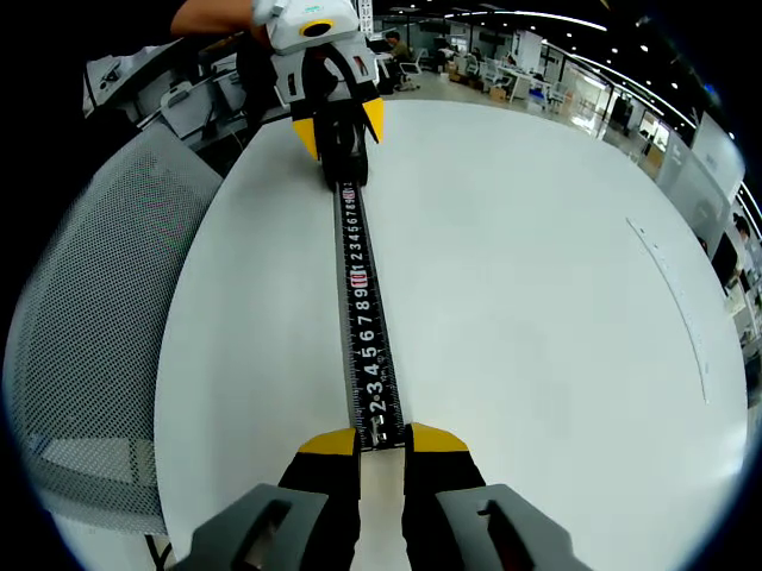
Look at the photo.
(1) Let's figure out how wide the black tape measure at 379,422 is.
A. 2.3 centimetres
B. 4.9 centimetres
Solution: A.
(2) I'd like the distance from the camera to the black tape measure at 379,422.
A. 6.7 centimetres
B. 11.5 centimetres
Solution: B.
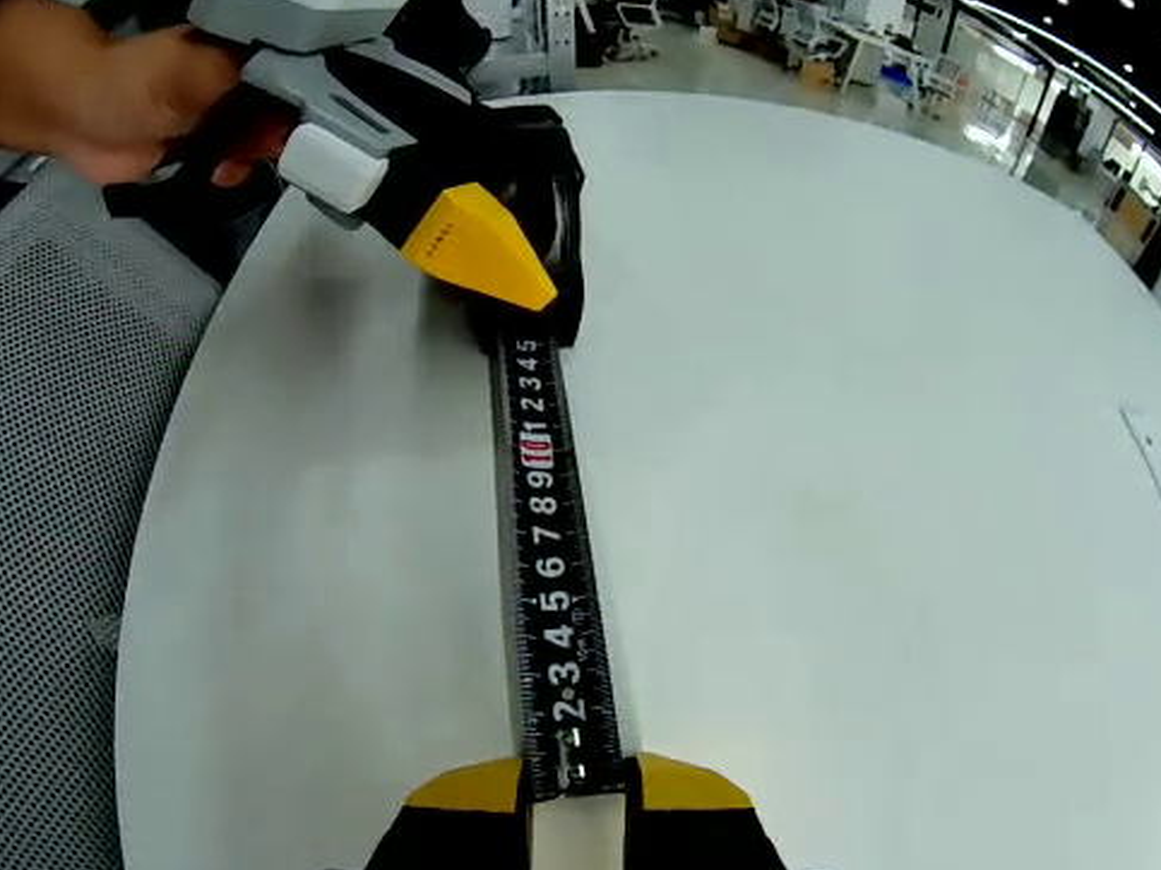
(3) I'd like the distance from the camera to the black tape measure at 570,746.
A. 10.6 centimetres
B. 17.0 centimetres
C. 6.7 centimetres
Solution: A.
